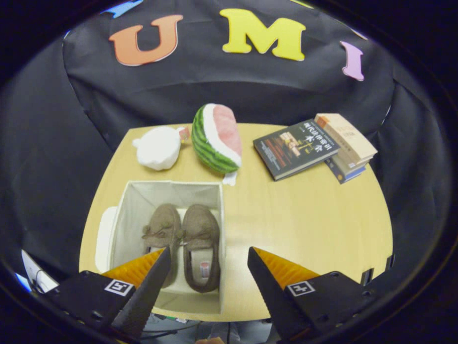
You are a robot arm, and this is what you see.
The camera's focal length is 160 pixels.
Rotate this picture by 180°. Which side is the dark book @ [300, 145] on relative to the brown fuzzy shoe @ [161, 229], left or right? left
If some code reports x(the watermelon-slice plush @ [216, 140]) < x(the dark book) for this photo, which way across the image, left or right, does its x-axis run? right
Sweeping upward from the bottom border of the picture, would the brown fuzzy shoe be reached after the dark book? no
